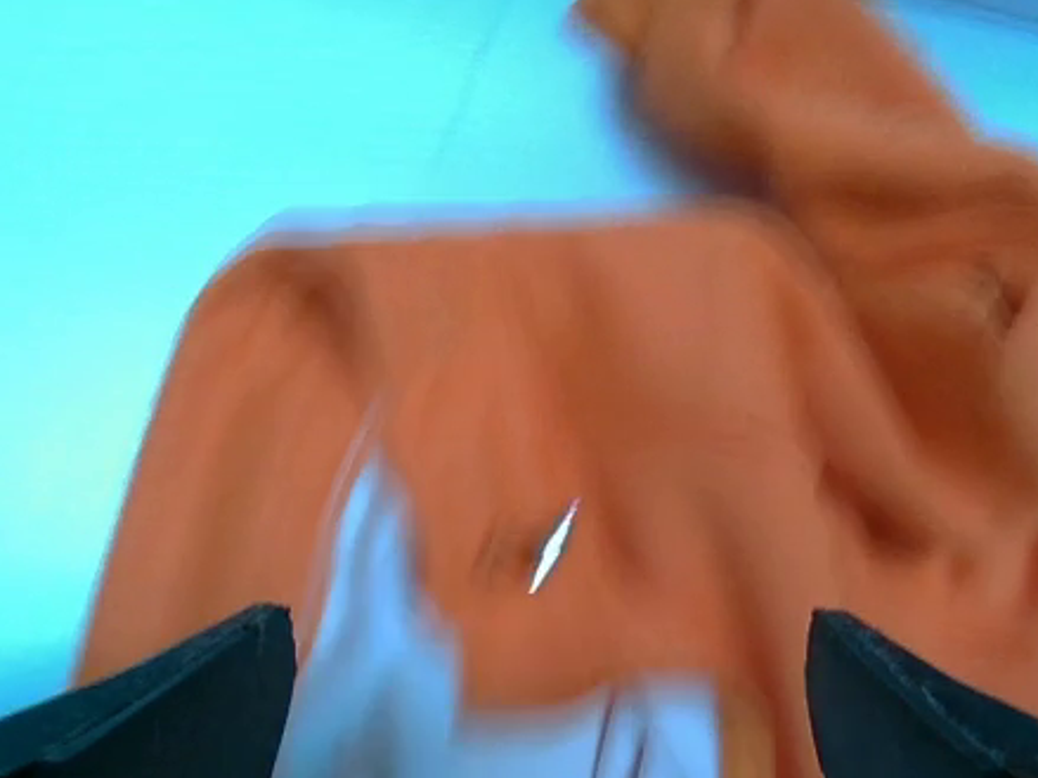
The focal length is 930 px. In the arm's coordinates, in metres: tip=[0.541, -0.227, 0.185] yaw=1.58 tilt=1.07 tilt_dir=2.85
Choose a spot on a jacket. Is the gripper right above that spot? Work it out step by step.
Jacket: at (786, 445)
Spot straight below the gripper: (340, 627)
Offset right in the picture: about 0.141 m
Offset up in the picture: about 0.061 m
Picture right, in the arm's axes = (cos(yaw), sin(yaw)) = (cos(1.58), sin(1.58)) = (-0.009, 1.000)
Picture up, in the arm's axes = (-sin(yaw), cos(yaw)) = (-1.000, -0.009)
Move = offset right * picture right + offset up * picture up = 0.141 * (-0.009, 1.000) + 0.061 * (-1.000, -0.009) = (-0.062, 0.140) m
Goal = tip + move = (0.541, -0.227) + (-0.062, 0.140) = (0.479, -0.087) m
Length of the move = sqrt((-0.062)^2 + 0.140^2) = 0.153 m
Lined up (within 0.02 m)? 0.153 >= 0.02, so no
